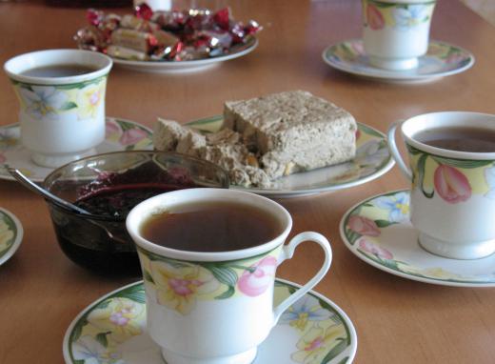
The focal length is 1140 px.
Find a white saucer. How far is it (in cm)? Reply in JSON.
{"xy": [425, 70], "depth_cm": 105.3}
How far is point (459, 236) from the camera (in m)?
0.710
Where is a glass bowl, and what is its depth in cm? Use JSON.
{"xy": [117, 200], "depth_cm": 71.2}
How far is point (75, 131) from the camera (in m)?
0.836
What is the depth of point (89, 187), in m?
0.736
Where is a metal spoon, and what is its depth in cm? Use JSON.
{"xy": [58, 200], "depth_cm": 69.1}
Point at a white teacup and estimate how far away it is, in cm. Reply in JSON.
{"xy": [60, 104], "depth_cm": 82.5}
